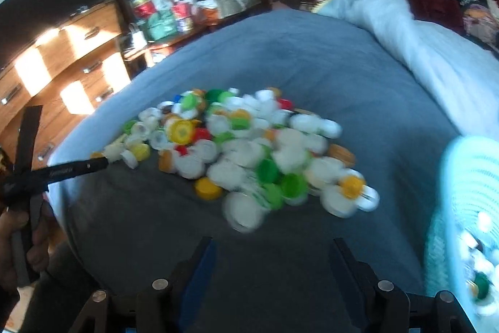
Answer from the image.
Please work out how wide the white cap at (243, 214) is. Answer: 2 in.
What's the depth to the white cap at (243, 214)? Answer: 9 in.
